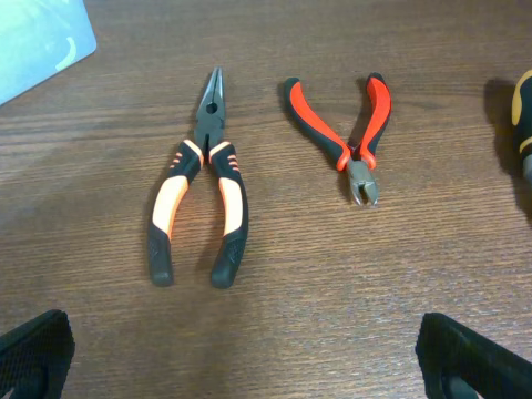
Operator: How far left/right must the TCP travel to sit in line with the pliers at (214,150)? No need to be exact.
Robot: left: 19 millimetres
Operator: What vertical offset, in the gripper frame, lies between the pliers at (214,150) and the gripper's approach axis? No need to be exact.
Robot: up: 6 millimetres
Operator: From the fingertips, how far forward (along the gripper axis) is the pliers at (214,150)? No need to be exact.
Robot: approximately 143 millimetres
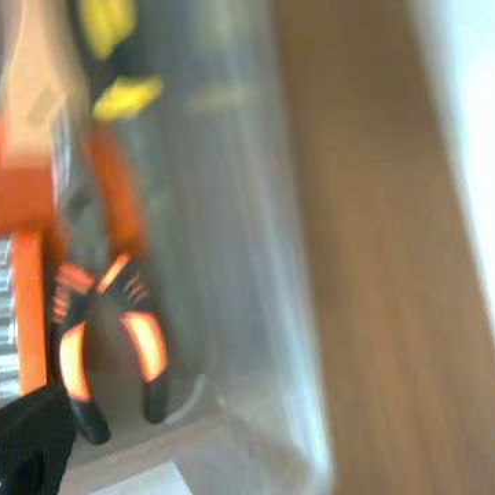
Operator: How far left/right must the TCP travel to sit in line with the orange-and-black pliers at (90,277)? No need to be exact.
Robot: left: 101 millimetres
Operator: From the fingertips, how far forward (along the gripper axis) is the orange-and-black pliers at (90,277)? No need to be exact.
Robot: approximately 126 millimetres
